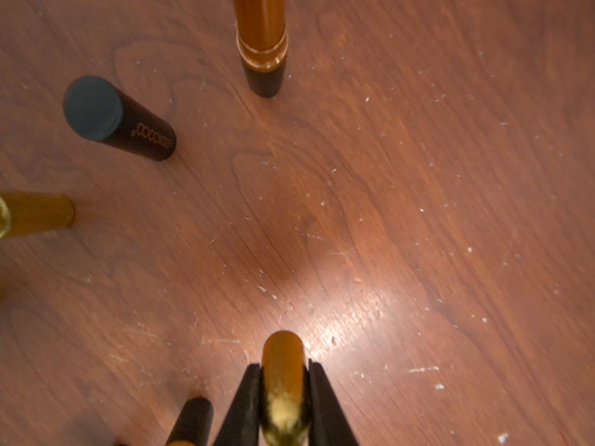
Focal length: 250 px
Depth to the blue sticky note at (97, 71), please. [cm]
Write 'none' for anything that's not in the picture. none
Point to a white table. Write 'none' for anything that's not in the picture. none
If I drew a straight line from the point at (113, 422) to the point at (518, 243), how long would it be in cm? 26 cm
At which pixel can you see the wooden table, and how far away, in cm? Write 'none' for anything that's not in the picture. (436, 193), 15 cm
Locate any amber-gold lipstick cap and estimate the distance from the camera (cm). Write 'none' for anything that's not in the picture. (282, 355), 8 cm
